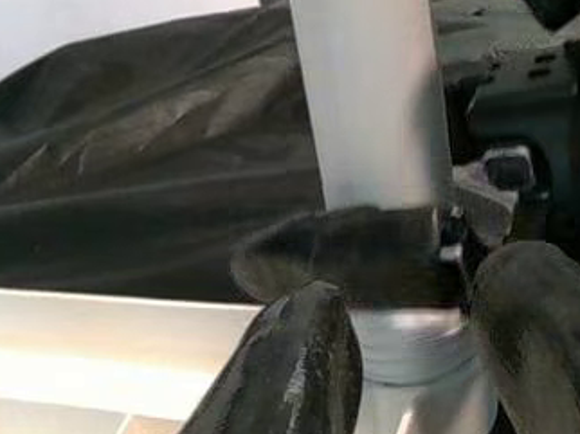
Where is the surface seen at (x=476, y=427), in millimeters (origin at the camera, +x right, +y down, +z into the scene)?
(58, 66, 226)

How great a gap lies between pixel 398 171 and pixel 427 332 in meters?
0.045

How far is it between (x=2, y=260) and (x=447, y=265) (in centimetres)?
26.8

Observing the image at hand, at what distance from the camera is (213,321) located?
0.254 m

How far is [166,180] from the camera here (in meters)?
0.414

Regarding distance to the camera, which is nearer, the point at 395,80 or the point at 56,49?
the point at 395,80

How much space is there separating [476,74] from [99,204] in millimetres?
244

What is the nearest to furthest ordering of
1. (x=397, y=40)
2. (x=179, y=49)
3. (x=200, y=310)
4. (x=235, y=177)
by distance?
(x=397, y=40) → (x=200, y=310) → (x=235, y=177) → (x=179, y=49)

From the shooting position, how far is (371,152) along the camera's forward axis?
194mm

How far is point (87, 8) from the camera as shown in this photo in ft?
2.227

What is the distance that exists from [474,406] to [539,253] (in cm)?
14.4

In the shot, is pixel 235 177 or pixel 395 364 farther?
pixel 235 177

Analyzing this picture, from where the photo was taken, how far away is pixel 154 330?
0.265 m

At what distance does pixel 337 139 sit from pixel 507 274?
111mm

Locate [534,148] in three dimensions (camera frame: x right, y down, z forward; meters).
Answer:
(0.065, -0.018, 0.190)

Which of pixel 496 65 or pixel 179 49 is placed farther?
pixel 179 49

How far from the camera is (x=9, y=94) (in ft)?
1.904

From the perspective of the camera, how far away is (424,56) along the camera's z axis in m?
0.187

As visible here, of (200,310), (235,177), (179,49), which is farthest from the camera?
(179,49)

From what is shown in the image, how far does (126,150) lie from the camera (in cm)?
46.7

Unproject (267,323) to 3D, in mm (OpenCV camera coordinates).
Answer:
(-2, 12, 84)

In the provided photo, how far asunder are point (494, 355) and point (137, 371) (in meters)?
0.199

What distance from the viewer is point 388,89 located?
18.6 cm
